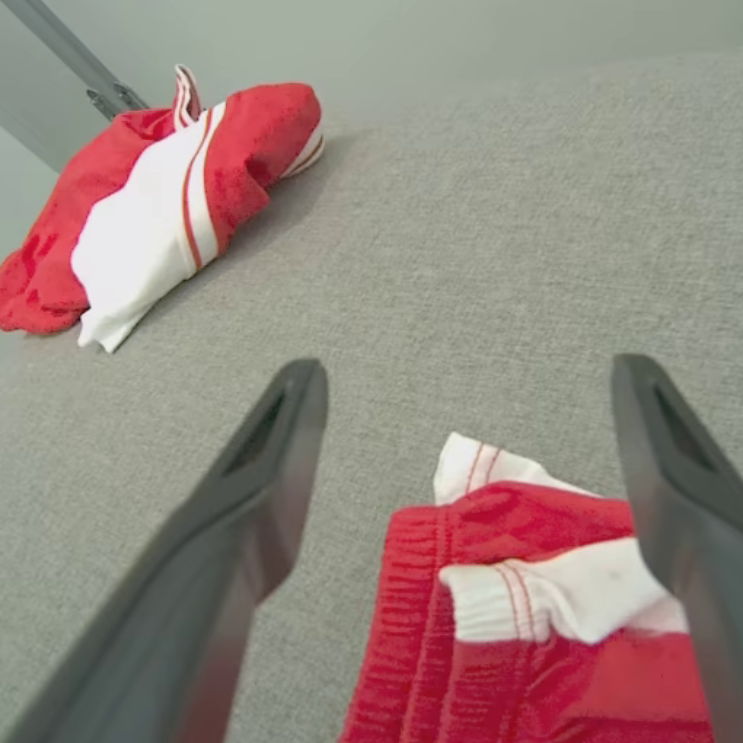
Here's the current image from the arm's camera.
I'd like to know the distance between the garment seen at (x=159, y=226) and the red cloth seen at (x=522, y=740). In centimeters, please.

31.2

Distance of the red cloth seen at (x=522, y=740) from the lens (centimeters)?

16.4

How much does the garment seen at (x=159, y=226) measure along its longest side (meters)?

0.173

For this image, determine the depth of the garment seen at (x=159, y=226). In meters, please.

0.382

